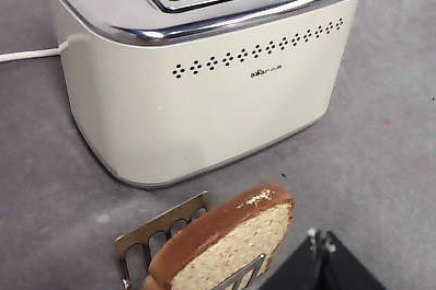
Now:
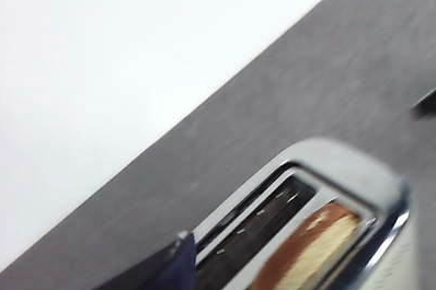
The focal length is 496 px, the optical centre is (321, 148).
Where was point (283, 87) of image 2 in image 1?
out of view
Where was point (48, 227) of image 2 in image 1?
out of view
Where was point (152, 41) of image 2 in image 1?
out of view
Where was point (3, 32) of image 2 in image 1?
out of view
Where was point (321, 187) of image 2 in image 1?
out of view
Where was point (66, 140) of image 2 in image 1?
out of view
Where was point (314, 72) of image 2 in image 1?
out of view
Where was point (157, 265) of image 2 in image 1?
on the gripper
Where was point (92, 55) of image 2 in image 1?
out of view
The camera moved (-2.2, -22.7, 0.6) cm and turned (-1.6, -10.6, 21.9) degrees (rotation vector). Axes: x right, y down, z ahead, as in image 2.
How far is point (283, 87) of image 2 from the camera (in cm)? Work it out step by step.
Match in image 1: out of view, so can't triangulate
Depth by eye ~ 84.6 cm
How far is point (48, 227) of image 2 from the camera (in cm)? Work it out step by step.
Match in image 1: out of view, so can't triangulate
Depth by eye ~ 72.2 cm
